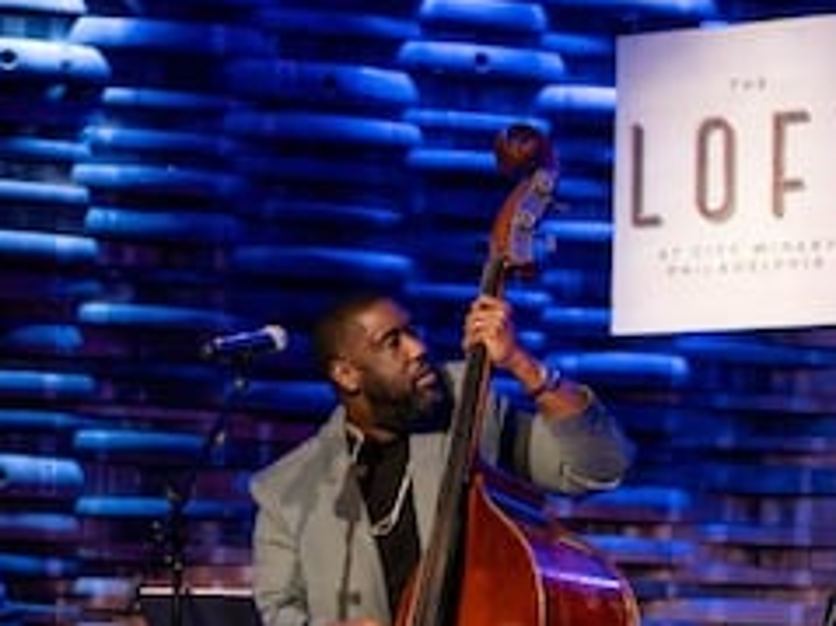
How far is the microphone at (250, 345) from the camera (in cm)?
747.3
